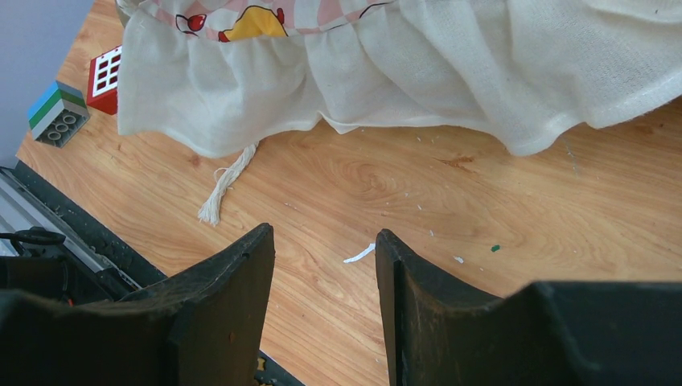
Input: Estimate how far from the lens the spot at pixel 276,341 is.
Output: 0.281 metres
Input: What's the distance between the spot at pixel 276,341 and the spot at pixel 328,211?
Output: 0.114 metres
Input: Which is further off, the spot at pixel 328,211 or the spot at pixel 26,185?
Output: The spot at pixel 26,185
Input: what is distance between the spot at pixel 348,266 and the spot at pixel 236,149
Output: 0.124 metres
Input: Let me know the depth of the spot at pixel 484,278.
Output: 0.232 metres
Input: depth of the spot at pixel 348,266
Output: 0.271 metres
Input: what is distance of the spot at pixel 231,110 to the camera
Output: 0.228 metres
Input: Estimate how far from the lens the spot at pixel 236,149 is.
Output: 0.255 metres
